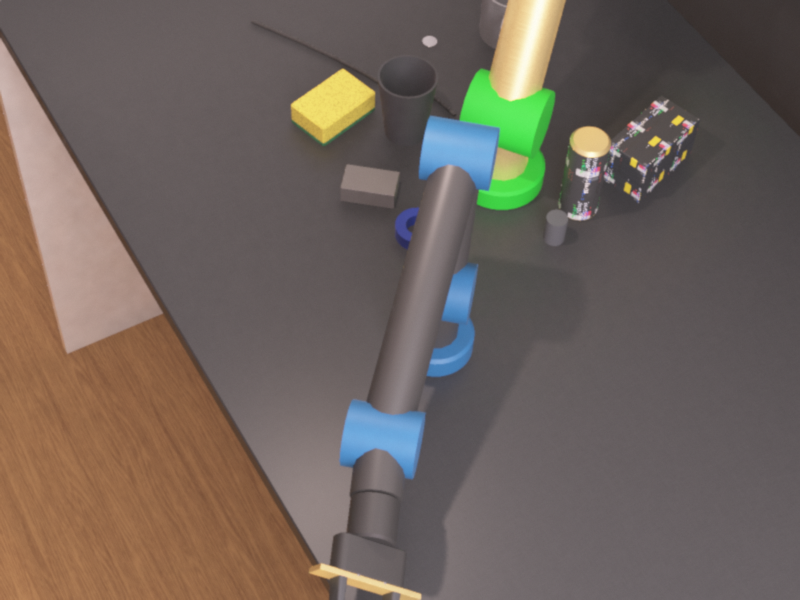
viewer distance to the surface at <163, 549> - 2.7 metres
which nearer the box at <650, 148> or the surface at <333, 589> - the surface at <333, 589>
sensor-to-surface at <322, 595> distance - 2.7 metres
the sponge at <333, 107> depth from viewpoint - 2.1 metres
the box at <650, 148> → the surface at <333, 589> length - 0.8 metres
